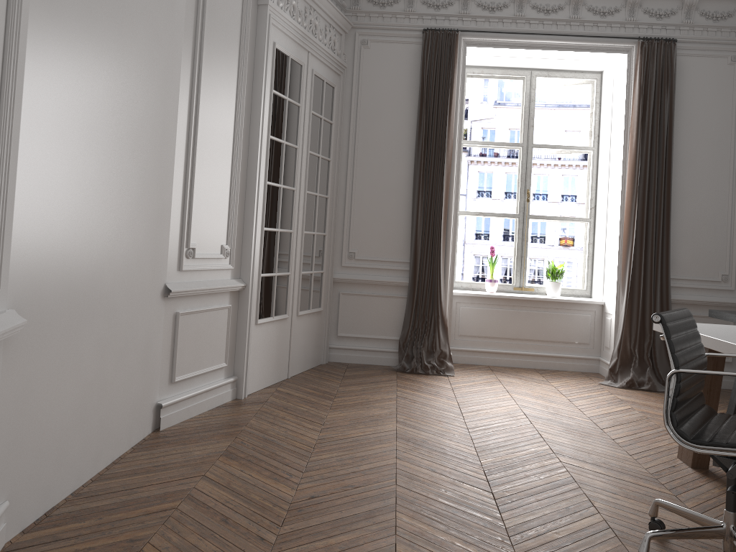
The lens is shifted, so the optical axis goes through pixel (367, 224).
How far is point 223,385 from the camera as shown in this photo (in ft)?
13.7

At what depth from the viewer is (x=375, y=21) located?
5964mm

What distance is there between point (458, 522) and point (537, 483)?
0.67 metres

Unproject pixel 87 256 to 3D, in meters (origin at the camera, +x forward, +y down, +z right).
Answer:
(2.66, 0.13, -1.17)

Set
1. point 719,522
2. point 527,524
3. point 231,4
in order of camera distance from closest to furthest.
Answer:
point 719,522, point 527,524, point 231,4

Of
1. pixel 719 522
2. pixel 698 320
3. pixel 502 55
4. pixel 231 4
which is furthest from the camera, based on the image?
pixel 502 55

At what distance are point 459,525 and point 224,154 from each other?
262 centimetres

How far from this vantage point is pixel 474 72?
21.6 feet

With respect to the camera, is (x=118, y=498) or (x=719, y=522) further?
(x=118, y=498)

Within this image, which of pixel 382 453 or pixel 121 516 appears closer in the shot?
pixel 121 516

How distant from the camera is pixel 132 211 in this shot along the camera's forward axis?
3084 mm

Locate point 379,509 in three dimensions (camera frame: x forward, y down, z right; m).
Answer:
(2.67, 1.20, 0.05)

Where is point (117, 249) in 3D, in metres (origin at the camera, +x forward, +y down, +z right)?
(2.94, 0.12, -1.16)

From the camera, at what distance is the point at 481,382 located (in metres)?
5.34

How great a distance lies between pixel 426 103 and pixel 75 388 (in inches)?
162

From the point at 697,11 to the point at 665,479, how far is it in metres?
4.42

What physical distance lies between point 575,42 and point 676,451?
3.68 m

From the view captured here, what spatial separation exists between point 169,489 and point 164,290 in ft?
3.84

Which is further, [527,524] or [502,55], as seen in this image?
[502,55]

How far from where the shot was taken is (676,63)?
19.2 feet

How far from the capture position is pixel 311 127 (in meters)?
5.28

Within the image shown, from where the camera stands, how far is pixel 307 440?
3.53 metres

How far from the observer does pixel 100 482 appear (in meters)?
2.77
